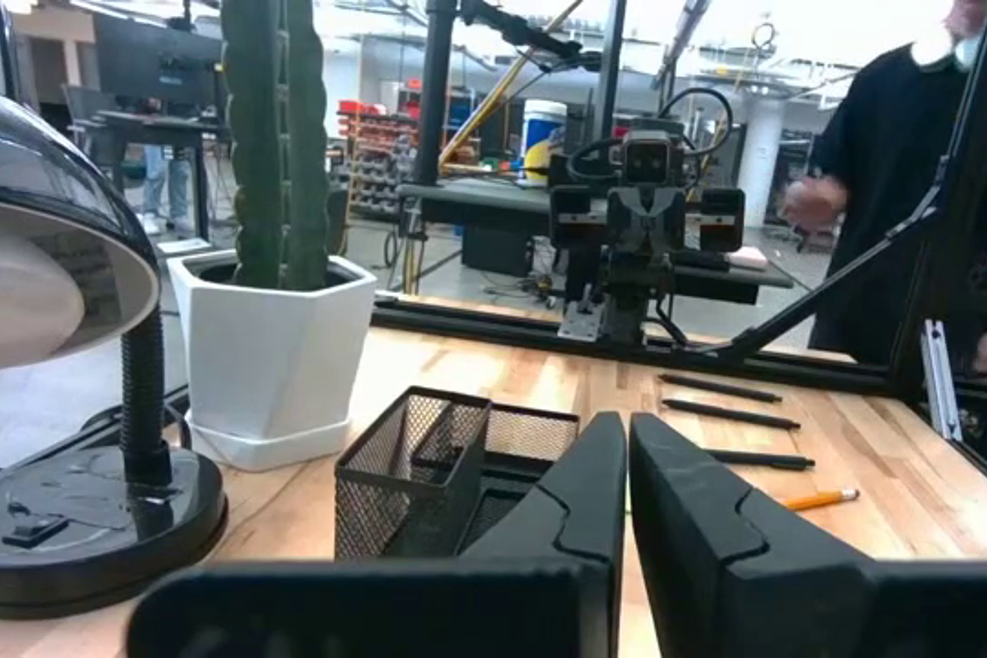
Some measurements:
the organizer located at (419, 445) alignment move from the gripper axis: left by 10.4 centimetres / down by 13.0 centimetres
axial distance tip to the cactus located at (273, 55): 31.4 centimetres
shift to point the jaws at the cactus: left by 20.2 centimetres / up by 9.5 centimetres
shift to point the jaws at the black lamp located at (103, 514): left by 25.9 centimetres / down by 13.9 centimetres
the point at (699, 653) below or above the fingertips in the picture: below
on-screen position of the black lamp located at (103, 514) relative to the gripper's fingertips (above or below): below
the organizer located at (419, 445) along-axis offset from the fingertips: 21.8 centimetres
